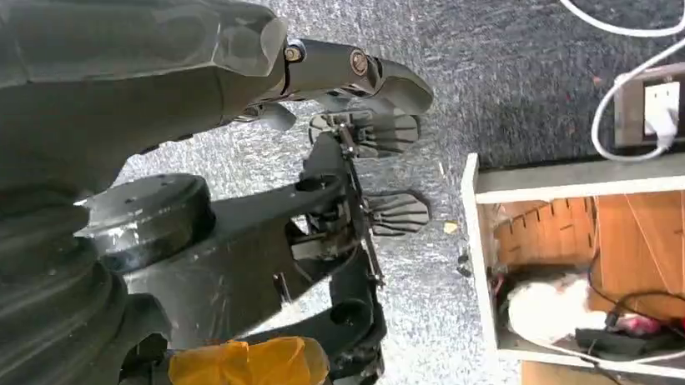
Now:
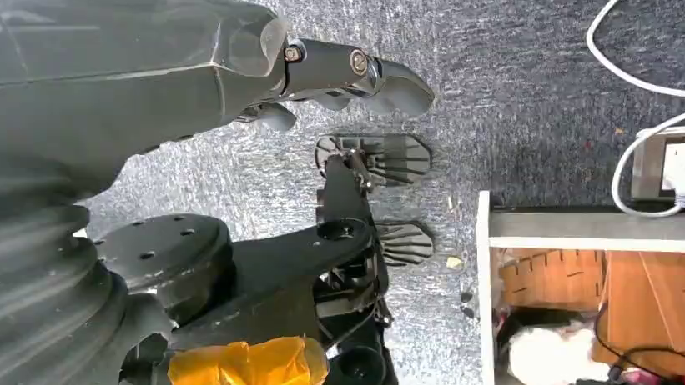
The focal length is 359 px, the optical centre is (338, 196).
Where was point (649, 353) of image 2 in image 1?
[645, 298]
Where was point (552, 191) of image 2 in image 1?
[538, 147]
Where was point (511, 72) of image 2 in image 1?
[487, 32]
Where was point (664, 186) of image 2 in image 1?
[647, 130]
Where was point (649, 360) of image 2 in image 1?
[645, 305]
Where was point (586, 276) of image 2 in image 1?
[578, 228]
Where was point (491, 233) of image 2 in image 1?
[477, 190]
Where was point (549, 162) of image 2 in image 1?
[532, 119]
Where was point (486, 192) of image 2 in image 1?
[474, 154]
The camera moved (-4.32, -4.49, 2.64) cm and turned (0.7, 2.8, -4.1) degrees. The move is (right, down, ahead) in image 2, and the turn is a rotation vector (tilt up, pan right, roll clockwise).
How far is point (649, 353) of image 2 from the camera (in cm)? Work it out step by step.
Same point in image 1: (645, 298)
Lens distortion: small
With the camera's turn undone = (645, 298) rotated by (-0.7, -2.8, 4.1) degrees = (609, 319)
Parallax in x = 609 - 649 = -40 px
Pixels from centre = 609 - 338 = 271 px
Depth = (focal length × move right - pixels from centre × move ahead) / parallax = (359 × (-4.32) - 271 × 2.64) / (-40) = (-1550.88 - 715.44) / (-40) = -2266.32 / (-40) = 56.7 cm
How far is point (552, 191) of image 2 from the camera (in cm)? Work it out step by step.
Same point in image 1: (538, 147)
Lens distortion: small
With the camera's turn undone = (538, 147) rotated by (-0.7, -2.8, 4.1) degrees = (518, 166)
Parallax in x = 518 - 552 = -34 px
Pixels from centre = 518 - 338 = 180 px
Depth = (focal length × move right - pixels from centre × move ahead) / parallax = (359 × (-4.32) - 180 × 2.64) / (-34) = (-1550.88 - 475.2) / (-34) = -2026.08 / (-34) = 59.6 cm
